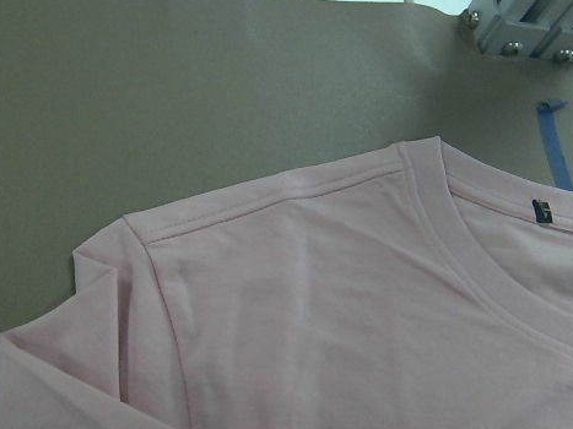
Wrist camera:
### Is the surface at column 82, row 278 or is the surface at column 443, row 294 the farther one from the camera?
Looks like the surface at column 443, row 294.

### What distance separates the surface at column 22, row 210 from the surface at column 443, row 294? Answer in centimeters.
It comes to 17.5 centimetres.

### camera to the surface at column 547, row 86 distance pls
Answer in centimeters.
I'd say 32.4 centimetres.

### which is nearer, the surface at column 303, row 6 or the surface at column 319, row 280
Closer: the surface at column 319, row 280

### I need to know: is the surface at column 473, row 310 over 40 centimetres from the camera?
nope

